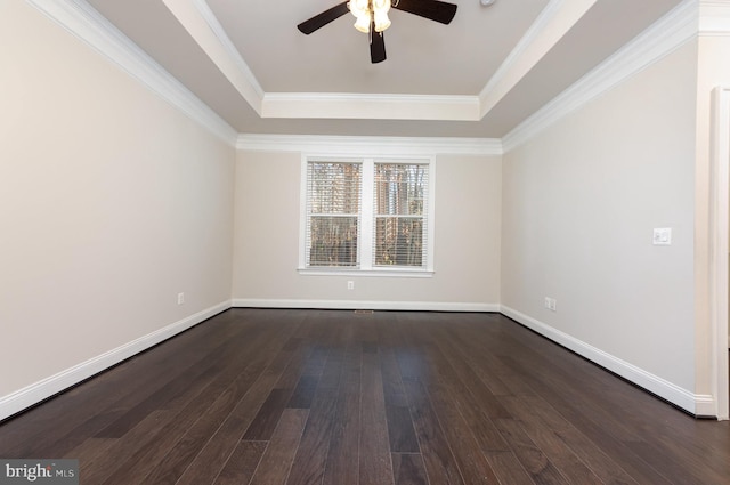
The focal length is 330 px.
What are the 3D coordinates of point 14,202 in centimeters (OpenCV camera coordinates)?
(-190, -22, 178)

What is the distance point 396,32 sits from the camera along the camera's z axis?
9.11 ft

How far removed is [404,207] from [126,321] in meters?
3.57

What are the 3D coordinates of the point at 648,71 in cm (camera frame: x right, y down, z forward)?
(201, -121, 232)

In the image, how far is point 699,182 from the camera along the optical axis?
196cm

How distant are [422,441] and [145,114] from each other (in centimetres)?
325

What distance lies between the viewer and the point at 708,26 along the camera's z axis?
197 cm

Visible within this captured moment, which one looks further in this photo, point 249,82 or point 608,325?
point 249,82

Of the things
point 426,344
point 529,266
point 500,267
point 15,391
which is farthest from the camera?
point 500,267

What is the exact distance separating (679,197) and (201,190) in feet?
14.0

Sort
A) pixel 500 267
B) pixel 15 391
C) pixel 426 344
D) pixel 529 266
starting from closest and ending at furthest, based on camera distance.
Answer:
pixel 15 391 → pixel 426 344 → pixel 529 266 → pixel 500 267

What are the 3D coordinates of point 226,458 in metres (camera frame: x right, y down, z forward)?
(-0.62, 0.96, 1.46)

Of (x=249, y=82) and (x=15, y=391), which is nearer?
(x=15, y=391)

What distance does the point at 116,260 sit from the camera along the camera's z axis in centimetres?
253

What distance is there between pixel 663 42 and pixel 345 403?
314cm

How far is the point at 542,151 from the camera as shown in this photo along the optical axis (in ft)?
12.2

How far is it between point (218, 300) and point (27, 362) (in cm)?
250

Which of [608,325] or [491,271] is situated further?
[491,271]

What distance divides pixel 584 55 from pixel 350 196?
10.2ft

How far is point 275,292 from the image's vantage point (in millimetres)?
4742

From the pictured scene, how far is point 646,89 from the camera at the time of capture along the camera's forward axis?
92.0 inches

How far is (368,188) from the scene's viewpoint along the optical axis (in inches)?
189

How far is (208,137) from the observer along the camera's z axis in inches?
155
